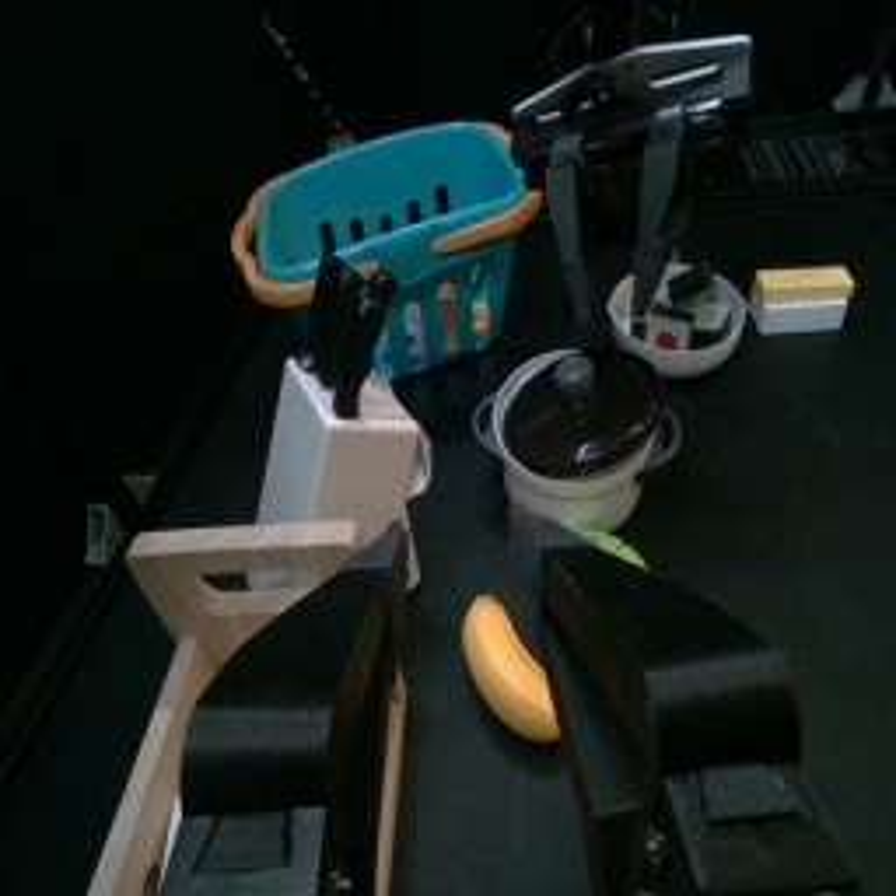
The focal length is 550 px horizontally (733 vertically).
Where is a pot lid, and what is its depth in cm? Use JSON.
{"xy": [579, 414], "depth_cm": 34.2}
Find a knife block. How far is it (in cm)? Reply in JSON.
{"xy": [365, 470], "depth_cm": 30.3}
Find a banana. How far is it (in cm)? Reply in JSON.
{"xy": [505, 673], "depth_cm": 29.5}
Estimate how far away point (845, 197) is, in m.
0.563
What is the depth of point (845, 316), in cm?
45.9
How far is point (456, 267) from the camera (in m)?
0.434
